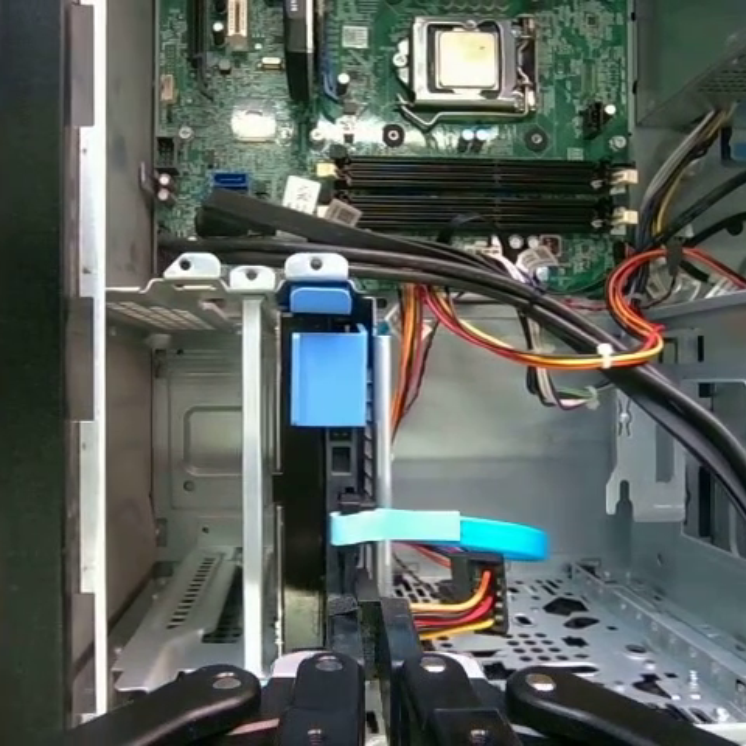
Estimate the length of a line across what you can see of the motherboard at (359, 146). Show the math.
Physical size ~ 24.1 cm
Opposite edges: (157, 146), (628, 146)
Apparent size = 628 - 157 = 471 px
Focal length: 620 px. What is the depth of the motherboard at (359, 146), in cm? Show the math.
Distance = focal length * physical size / apparent size = 620 * 24.1 / 471 = 31.7 cm
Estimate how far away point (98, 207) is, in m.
0.158
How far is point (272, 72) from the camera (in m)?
0.310
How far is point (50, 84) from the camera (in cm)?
15.0
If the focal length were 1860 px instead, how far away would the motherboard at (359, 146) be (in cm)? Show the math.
Distance = focal length * physical size / apparent size = 1860 * 24.1 / 471 = 95.2 cm
